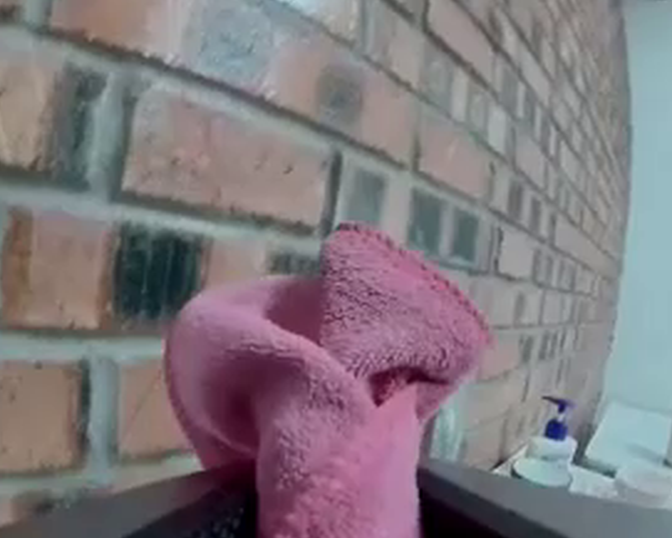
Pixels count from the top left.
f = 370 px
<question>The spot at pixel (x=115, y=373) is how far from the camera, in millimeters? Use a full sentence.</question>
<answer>From the lens, the spot at pixel (x=115, y=373) is about 149mm away.</answer>
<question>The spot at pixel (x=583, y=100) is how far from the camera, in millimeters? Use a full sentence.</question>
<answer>From the lens, the spot at pixel (x=583, y=100) is about 624mm away.</answer>
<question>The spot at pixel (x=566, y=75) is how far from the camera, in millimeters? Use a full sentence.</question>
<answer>From the lens, the spot at pixel (x=566, y=75) is about 539mm away.</answer>
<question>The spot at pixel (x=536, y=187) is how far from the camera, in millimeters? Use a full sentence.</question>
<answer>From the lens, the spot at pixel (x=536, y=187) is about 461mm away.</answer>
